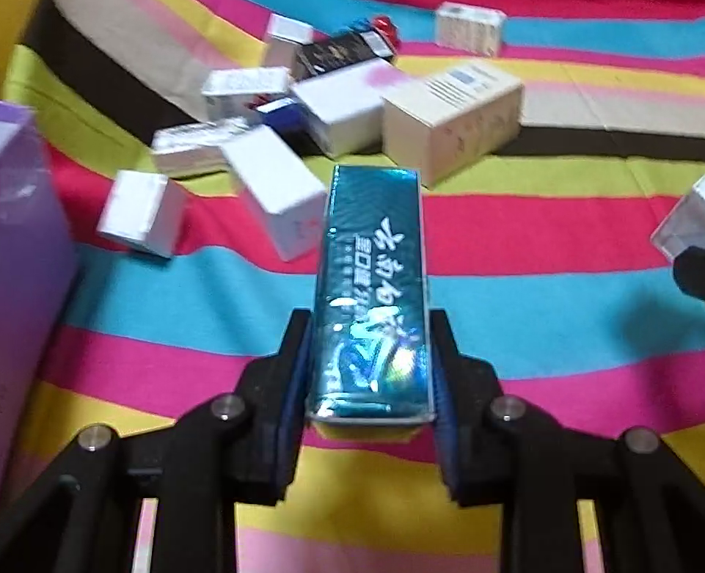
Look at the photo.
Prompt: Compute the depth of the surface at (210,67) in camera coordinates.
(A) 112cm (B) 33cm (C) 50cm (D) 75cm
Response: B

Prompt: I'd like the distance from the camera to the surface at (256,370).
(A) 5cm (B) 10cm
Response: B

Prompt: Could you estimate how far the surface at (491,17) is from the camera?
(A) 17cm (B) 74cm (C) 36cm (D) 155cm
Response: C

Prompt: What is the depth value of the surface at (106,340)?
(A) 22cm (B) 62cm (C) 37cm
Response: A

